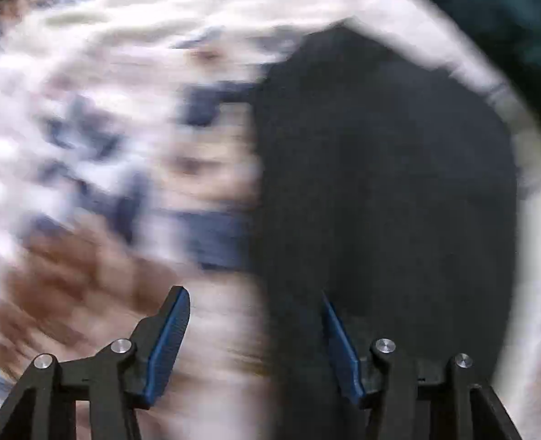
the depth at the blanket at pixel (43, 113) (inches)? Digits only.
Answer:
5.4
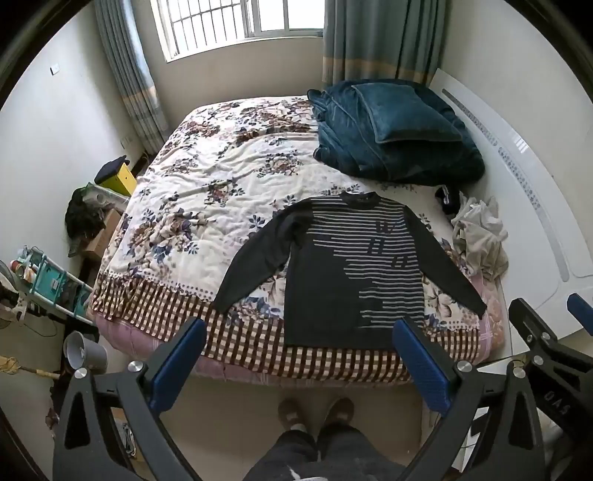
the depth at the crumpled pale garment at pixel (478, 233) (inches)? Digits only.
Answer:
26.4
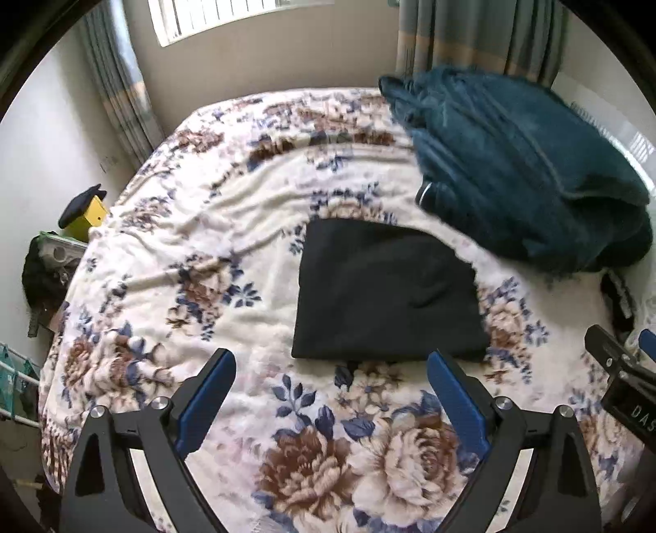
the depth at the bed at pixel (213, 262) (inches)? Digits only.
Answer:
17.6
